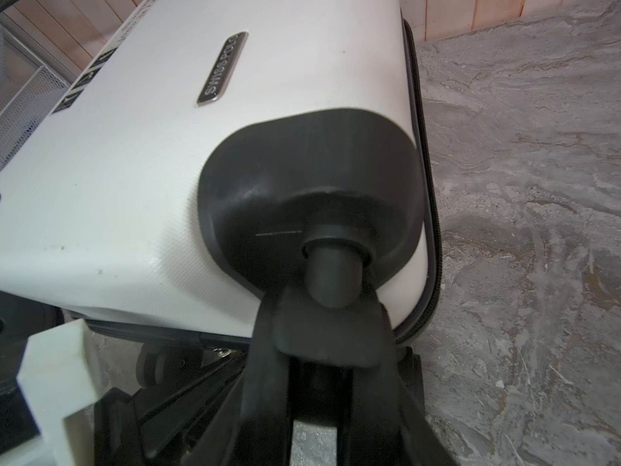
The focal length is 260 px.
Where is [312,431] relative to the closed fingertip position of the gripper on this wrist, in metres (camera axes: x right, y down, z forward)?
(0.003, 0.127, 0.155)

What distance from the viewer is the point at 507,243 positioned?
0.26 m

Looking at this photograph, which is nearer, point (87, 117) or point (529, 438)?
point (87, 117)

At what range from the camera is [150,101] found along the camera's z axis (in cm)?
14.3

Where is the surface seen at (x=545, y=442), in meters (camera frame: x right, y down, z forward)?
(0.180, 0.150, 0.202)

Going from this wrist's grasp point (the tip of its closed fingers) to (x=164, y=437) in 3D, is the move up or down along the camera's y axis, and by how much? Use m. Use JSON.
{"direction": "down", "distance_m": 0.056}

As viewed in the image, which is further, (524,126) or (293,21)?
(524,126)

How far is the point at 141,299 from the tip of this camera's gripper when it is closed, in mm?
73

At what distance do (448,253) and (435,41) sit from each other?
0.34m

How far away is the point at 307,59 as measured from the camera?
113 mm

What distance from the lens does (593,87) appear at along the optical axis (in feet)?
0.98

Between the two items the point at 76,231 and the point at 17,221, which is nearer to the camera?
the point at 76,231

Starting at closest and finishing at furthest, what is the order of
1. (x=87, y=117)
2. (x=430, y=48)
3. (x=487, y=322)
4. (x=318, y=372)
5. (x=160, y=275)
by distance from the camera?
(x=318, y=372), (x=160, y=275), (x=87, y=117), (x=487, y=322), (x=430, y=48)

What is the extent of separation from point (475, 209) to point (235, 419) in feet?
1.02

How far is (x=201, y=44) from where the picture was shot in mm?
162

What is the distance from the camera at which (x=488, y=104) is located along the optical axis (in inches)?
13.21

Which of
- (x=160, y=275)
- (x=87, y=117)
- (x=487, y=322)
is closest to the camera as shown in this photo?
(x=160, y=275)

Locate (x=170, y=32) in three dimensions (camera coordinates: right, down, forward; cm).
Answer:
(-10.5, -14.1, 19.3)

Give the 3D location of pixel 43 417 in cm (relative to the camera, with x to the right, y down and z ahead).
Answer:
(-10.6, 6.9, 10.4)

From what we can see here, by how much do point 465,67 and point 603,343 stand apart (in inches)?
13.61

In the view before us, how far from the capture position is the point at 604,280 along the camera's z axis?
228mm

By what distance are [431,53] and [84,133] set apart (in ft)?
1.51

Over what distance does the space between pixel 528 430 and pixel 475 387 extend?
0.132 feet

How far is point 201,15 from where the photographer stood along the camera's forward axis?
0.19 meters

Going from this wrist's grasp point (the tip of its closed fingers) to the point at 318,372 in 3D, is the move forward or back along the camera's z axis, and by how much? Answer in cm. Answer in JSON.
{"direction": "back", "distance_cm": 2.6}

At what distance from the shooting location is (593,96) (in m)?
0.29

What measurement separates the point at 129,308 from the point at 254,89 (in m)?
0.11
